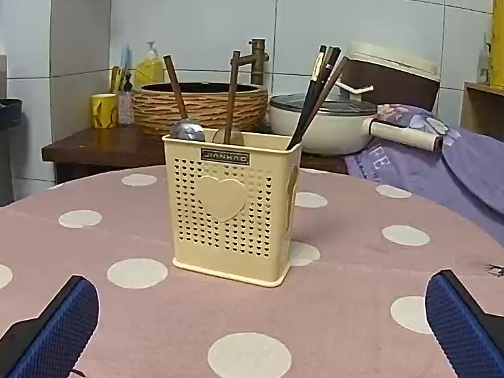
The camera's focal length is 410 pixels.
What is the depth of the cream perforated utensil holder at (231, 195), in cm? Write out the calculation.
Actual size ≈ 13.5 cm
Opposite edges: (169, 200), (291, 212)
Apparent size = √((291 - 169)² + (212 - 200)²) = 123 px
Distance = focal length · actual size / apparent size = 410 · 13.5 / 123 = 45.0 cm
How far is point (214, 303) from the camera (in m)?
0.399
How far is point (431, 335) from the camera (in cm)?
34.3
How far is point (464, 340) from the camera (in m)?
0.085
